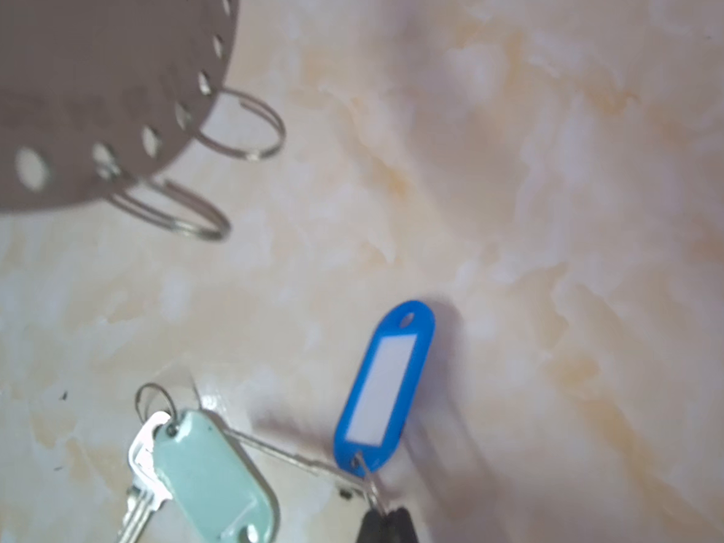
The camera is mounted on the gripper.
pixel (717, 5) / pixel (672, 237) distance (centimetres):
8
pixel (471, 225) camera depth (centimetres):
13
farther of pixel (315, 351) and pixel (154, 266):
pixel (154, 266)
